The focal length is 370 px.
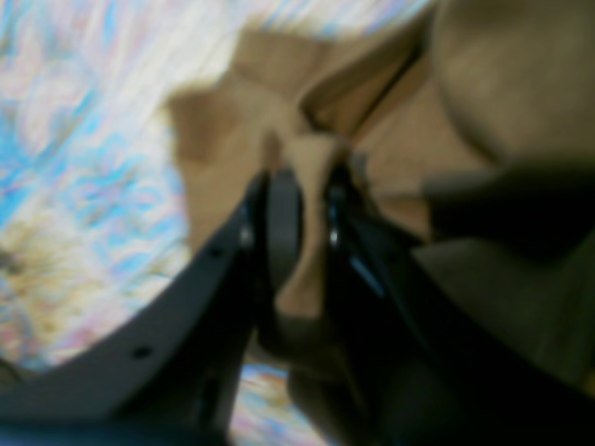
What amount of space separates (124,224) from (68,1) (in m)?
0.141

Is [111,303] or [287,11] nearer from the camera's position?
[287,11]

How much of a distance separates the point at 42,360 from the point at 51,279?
72 millimetres

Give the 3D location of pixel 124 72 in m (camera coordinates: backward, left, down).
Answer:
(-0.222, 0.104, -0.090)

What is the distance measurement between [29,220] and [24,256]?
0.097 feet

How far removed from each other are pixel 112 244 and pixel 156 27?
0.141 m

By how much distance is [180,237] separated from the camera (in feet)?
0.760

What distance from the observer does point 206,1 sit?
20.0cm

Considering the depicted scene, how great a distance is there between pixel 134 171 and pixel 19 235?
0.119 metres

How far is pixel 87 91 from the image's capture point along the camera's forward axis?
233 millimetres

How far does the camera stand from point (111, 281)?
0.845 ft

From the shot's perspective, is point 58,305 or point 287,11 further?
point 58,305

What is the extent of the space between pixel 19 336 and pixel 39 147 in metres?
0.156

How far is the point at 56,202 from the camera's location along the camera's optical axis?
259 mm

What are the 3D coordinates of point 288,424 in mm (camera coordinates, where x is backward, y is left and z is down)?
(-228, 6, 125)

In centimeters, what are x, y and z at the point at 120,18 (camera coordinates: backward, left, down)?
(-21.7, 10.4, -12.1)

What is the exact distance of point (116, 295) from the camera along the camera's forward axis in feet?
0.848

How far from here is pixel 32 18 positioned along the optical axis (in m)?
0.235

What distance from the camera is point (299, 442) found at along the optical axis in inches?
8.96

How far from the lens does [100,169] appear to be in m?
0.241
